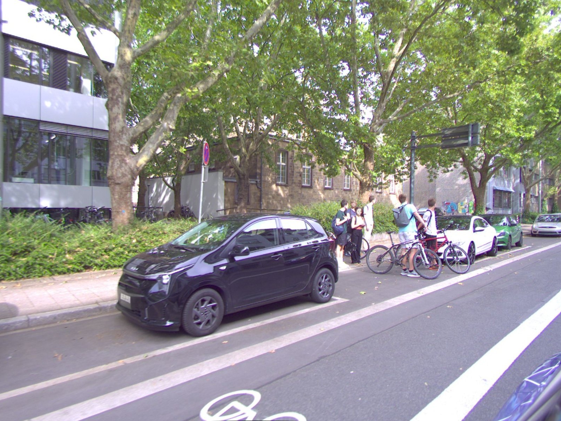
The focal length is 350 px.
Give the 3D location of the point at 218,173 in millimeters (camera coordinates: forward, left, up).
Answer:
(27299, 4895, 2817)

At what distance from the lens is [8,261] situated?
19.6ft

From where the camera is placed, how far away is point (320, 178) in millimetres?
36782

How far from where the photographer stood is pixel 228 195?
28.4 m

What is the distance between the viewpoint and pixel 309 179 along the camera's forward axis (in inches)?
1420

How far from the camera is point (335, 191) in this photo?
127 feet

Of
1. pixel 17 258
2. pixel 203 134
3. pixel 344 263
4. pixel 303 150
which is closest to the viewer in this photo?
pixel 17 258

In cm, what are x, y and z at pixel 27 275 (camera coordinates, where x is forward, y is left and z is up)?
(622, 474, -117)

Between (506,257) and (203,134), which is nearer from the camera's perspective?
(506,257)

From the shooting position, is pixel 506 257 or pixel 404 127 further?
pixel 404 127

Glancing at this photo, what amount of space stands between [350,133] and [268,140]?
1172cm

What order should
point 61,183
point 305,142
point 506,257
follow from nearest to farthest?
point 506,257, point 61,183, point 305,142

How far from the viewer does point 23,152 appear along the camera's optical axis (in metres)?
22.9

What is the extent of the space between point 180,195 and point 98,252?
25.2 meters

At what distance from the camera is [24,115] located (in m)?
16.2

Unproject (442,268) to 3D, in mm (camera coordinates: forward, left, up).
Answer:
(9326, -4175, -1449)

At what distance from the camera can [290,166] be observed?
33.6 metres

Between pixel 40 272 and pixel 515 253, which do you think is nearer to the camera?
pixel 40 272

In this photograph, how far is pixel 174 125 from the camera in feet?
28.3

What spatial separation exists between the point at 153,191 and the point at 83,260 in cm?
3033

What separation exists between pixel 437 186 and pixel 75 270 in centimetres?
4773

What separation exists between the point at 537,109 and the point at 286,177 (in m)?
19.0

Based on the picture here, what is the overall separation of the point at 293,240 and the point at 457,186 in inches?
1783
